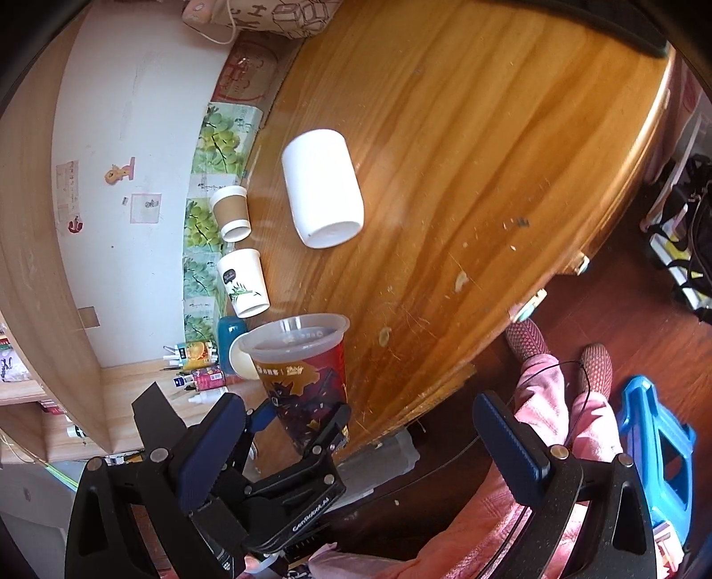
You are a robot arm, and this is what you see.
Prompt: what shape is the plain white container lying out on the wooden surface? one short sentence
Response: it's roughly a cylinder with rounded edges.

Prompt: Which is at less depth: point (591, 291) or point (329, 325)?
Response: point (329, 325)

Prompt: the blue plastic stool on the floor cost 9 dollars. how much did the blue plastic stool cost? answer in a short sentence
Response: it cost 9 dollars.

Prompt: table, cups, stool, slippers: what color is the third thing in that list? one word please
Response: blue

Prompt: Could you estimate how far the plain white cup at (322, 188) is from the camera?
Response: 18.8 cm

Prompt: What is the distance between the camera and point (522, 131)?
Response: 11.3 cm

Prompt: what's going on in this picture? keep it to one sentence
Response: a black gripper is at a wooden table with several cups on it, while someone in pink pants stands or sits nearby.

